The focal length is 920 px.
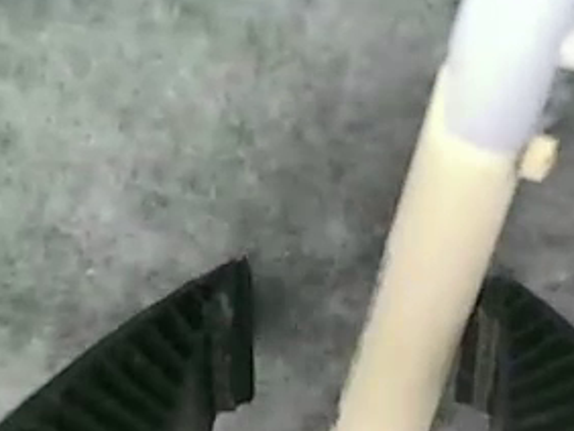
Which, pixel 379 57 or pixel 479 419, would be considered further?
pixel 479 419

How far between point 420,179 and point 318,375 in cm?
3.6

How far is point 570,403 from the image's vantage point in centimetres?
10.1

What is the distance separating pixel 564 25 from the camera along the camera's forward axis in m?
0.095

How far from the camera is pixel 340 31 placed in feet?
0.349

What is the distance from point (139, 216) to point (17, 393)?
0.033m

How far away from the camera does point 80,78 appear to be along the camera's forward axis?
0.362ft

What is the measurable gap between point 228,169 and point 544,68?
4.1cm

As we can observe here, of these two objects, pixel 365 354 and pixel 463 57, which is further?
pixel 365 354

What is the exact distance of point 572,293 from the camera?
0.398 feet

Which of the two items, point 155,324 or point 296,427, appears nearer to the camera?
point 155,324

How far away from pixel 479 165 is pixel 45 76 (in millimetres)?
52

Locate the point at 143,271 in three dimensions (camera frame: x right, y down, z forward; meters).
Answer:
(-0.019, 0.007, 0.122)

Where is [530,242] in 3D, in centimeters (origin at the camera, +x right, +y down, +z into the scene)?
(3.2, 0.4, 11.8)

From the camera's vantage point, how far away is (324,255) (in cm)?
12.0

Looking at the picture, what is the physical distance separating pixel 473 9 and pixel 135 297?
5.8cm

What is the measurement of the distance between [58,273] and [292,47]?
0.043m

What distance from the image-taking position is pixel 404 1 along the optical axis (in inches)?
4.12

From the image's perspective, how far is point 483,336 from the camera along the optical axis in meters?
0.116

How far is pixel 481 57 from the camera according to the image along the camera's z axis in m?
0.096

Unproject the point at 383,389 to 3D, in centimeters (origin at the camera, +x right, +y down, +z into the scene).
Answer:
(1.2, 2.2, 11.7)
